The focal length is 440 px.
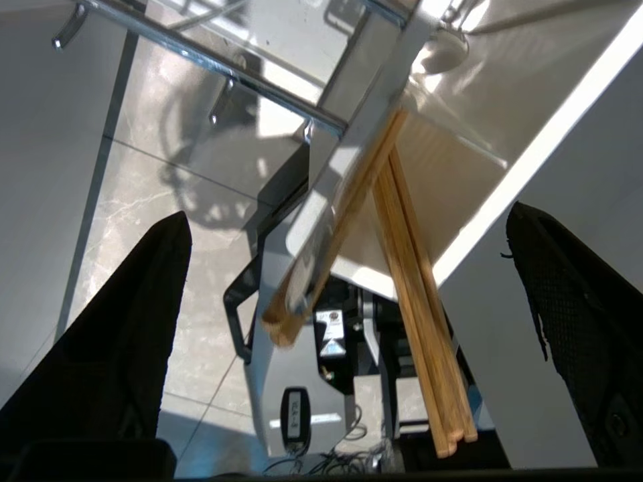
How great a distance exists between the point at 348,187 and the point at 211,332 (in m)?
0.88

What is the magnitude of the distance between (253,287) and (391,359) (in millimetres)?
244

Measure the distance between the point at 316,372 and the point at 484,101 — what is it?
54.4cm

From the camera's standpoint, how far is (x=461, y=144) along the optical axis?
22.0 cm

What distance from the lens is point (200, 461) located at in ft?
4.04

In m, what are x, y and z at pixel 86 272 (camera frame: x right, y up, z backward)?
(-0.483, -0.064, -0.881)

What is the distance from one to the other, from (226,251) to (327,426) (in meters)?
0.39

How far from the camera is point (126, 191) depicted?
2.606ft

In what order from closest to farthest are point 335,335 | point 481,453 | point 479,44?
1. point 479,44
2. point 481,453
3. point 335,335

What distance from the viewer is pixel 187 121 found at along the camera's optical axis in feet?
2.42

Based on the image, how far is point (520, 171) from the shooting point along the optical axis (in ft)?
0.62

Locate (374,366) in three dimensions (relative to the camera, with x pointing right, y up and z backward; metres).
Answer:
(0.091, -0.220, -0.754)

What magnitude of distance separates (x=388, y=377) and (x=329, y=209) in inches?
21.85

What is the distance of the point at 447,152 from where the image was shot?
0.745 feet

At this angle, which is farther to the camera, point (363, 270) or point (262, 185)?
point (262, 185)

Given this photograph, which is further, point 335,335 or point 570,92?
point 335,335

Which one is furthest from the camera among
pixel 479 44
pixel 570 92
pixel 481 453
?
pixel 481 453

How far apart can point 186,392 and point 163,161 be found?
2.016 ft

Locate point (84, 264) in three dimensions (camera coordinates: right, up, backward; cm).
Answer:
(-48.1, -4.8, -87.1)

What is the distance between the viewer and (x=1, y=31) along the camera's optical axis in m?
0.33

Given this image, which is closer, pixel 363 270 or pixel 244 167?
pixel 363 270

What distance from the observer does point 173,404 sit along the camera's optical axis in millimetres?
1106

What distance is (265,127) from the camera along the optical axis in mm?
756
